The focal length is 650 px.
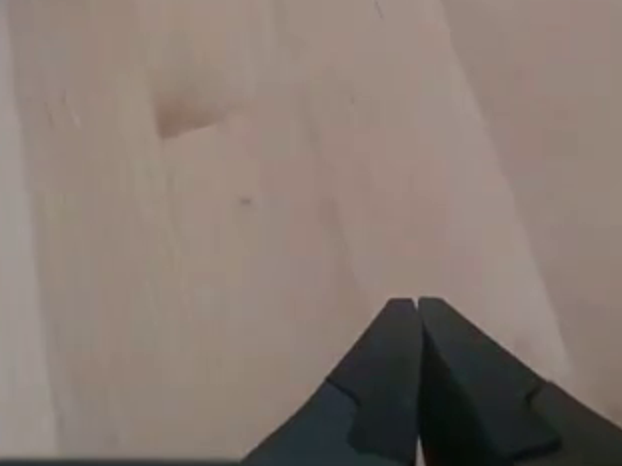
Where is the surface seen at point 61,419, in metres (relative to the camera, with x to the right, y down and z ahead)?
(-0.069, 0.051, 0.184)

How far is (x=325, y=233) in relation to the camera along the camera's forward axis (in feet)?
0.585

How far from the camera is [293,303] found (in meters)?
0.175

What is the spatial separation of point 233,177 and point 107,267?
4.5 centimetres

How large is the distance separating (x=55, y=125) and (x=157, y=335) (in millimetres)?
79

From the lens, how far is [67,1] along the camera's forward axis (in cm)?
22.4

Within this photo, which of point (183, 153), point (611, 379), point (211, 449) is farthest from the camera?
point (183, 153)

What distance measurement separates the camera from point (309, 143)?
187mm

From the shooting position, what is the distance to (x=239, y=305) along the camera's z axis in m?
0.179

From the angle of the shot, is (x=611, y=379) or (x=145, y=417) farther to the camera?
(x=145, y=417)

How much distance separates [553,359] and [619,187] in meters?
0.048

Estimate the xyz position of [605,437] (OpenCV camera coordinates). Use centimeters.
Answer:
(2.9, 2.0, 6.2)

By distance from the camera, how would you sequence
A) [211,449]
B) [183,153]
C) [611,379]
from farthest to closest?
[183,153] > [211,449] > [611,379]

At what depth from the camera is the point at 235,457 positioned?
168mm

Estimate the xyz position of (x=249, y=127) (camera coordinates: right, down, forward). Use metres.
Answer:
(-0.018, -0.031, 0.193)

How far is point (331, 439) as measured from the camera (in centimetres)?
6.2

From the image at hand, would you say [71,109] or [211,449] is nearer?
[211,449]

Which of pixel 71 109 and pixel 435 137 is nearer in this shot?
pixel 435 137

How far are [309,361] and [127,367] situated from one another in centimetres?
5.2

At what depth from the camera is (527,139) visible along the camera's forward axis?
171 mm

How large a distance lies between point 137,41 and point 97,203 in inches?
2.16

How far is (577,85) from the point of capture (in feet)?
0.562

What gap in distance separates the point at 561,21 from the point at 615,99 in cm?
2.8
